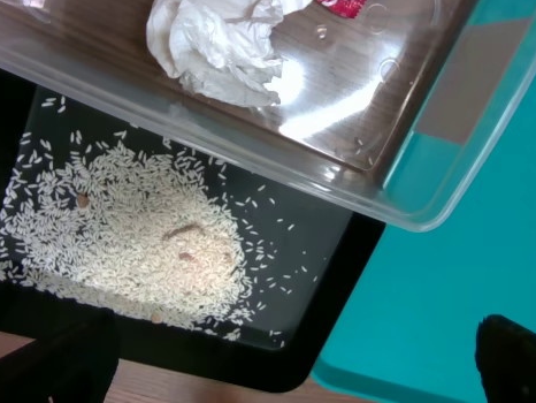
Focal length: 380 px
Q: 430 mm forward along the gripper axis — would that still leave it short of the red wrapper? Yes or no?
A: No.
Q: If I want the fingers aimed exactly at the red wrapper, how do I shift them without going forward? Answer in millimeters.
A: right: 30, then up: 78
